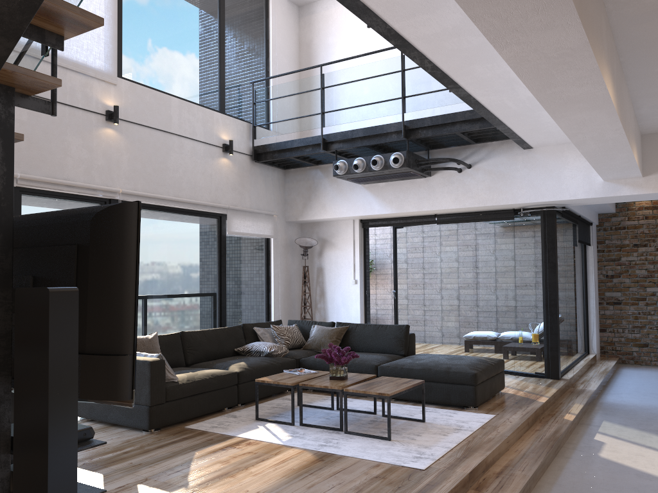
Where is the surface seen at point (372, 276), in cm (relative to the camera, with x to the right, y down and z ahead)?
(87, 43, 1148)

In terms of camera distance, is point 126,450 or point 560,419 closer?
point 126,450

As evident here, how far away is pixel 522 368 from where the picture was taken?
706cm

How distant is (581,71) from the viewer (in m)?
2.79

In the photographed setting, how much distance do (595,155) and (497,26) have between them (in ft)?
9.58

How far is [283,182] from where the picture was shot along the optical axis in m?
8.21

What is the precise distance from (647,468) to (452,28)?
342 centimetres

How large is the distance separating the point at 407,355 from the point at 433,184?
7.03 feet

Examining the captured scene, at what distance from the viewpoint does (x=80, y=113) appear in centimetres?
544

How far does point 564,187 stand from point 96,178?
4894 mm

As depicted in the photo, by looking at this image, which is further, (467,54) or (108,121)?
(108,121)

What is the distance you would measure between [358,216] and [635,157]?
3581 mm

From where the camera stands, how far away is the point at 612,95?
3263 mm

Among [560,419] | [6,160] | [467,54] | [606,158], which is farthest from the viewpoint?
[560,419]

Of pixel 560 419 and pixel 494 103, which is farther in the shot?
pixel 560 419

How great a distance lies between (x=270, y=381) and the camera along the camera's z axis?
4835mm

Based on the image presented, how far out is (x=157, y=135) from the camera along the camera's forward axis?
20.5 feet

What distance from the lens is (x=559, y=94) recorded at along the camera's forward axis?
3137mm

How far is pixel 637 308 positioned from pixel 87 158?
8.20 m

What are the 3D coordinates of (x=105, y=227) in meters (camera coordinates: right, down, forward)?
(-0.83, -0.10, 2.11)

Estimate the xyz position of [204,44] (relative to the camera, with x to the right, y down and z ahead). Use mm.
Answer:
(-1536, -2591, 7001)

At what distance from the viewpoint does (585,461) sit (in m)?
4.35

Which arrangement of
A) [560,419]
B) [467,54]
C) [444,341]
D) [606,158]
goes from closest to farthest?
1. [467,54]
2. [606,158]
3. [560,419]
4. [444,341]
